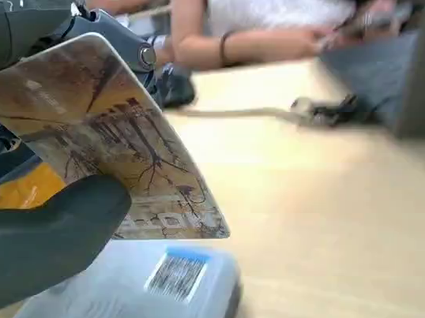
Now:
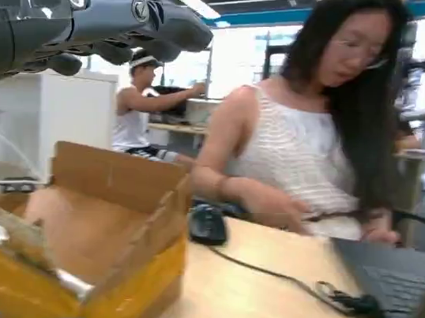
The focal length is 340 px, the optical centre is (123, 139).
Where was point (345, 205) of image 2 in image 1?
[336, 13]
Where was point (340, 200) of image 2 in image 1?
[328, 9]
